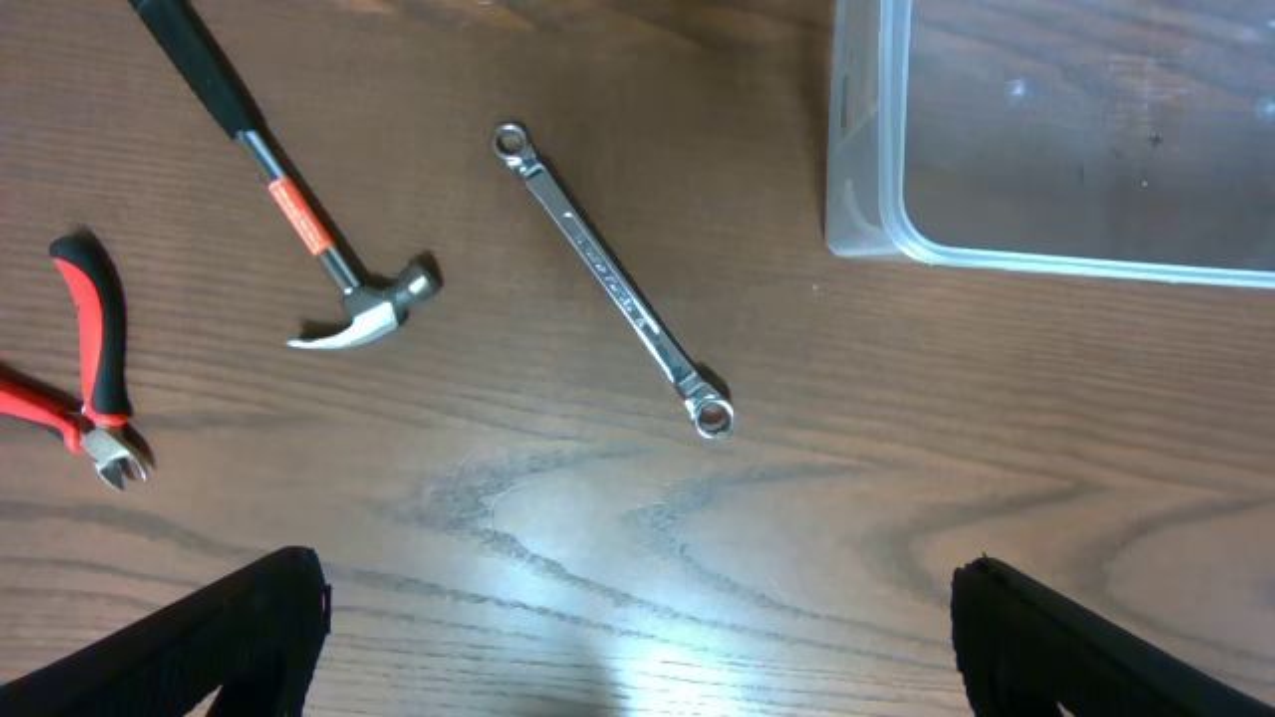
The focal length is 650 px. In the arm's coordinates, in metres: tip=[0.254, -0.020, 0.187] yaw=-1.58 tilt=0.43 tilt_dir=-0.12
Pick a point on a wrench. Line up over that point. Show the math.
Wrench: at (710, 409)
Spot straight below the gripper: (615, 423)
Offset right in the picture ≈ 0.043 m
Offset up in the picture ≈ 0.006 m
Picture right, in the arm's axes = (cos(yaw), sin(yaw)) = (cos(-1.58), sin(-1.58)) = (-0.009, -1.000)
Picture up, in the arm's axes = (-sin(yaw), cos(yaw)) = (1.000, -0.009)
Move = offset right × picture right + offset up × picture up = 0.043 × (-0.009, -1.000) + 0.006 × (1.000, -0.009) = (0.006, -0.043) m
Target = tip + move = (0.254, -0.020) + (0.006, -0.043) = (0.260, -0.063) m
Distance to move = √(0.006² + (-0.043)²) = 0.043 m
Lined up before the move (within 0.02 m)? 0.043 ≥ 0.02, so no
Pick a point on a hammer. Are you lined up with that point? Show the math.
Hammer: at (379, 307)
Spot straight below the gripper: (615, 423)
Offset right in the picture ≈ -0.101 m
Offset up in the picture ≈ 0.050 m
Picture right, in the arm's axes = (cos(yaw), sin(yaw)) = (cos(-1.58), sin(-1.58)) = (-0.009, -1.000)
Picture up, in the arm's axes = (-sin(yaw), cos(yaw)) = (1.000, -0.009)
Move = offset right × picture right + offset up × picture up = -0.101 × (-0.009, -1.000) + 0.050 × (1.000, -0.009) = (0.051, 0.101) m
Target = tip + move = (0.254, -0.020) + (0.051, 0.101) = (0.305, 0.081) m
Distance to move = √(0.051² + 0.101²) = 0.113 m
Lined up (within 0.02 m)? 0.113 ≥ 0.02, so no
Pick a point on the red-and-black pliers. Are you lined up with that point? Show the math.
Red-and-black pliers: at (90, 425)
Spot straight below the gripper: (615, 423)
Offset right in the picture ≈ -0.230 m
Offset up in the picture ≈ -0.002 m
Picture right, in the arm's axes = (cos(yaw), sin(yaw)) = (cos(-1.58), sin(-1.58)) = (-0.009, -1.000)
Picture up, in the arm's axes = (-sin(yaw), cos(yaw)) = (1.000, -0.009)
Move = offset right × picture right + offset up × picture up = -0.230 × (-0.009, -1.000) + (-0.002) × (1.000, -0.009) = (0.000, 0.230) m
Target = tip + move = (0.254, -0.020) + (0.000, 0.230) = (0.254, 0.210) m
Distance to move = √(0.000² + 0.230²) = 0.230 m
Lined up (within 0.02 m)? 0.230 ≥ 0.02, so no
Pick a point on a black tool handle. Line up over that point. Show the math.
Black tool handle: at (76, 251)
Spot straight below the gripper: (615, 423)
Offset right in the picture ≈ -0.234 m
Offset up in the picture ≈ 0.073 m
Picture right, in the arm's axes = (cos(yaw), sin(yaw)) = (cos(-1.58), sin(-1.58)) = (-0.009, -1.000)
Picture up, in the arm's axes = (-sin(yaw), cos(yaw)) = (1.000, -0.009)
Move = offset right × picture right + offset up × picture up = -0.234 × (-0.009, -1.000) + 0.073 × (1.000, -0.009) = (0.075, 0.233) m
Target = tip + move = (0.254, -0.020) + (0.075, 0.233) = (0.329, 0.213) m
Distance to move = √(0.075² + 0.233²) = 0.245 m
Lined up before the move (within 0.02 m)? 0.245 ≥ 0.02, so no
